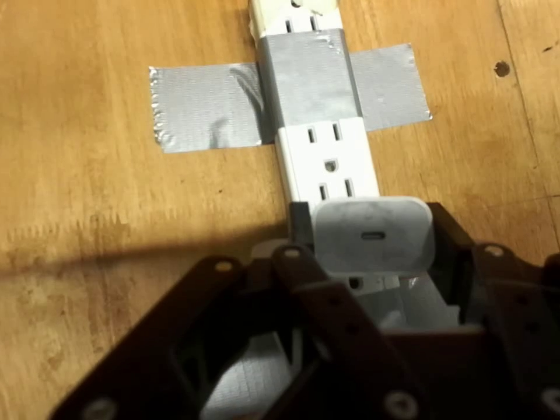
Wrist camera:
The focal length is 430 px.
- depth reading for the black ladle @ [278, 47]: not in frame
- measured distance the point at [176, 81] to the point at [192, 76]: 0.3 inches
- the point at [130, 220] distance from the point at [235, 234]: 2.1 inches
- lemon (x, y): lemon not found
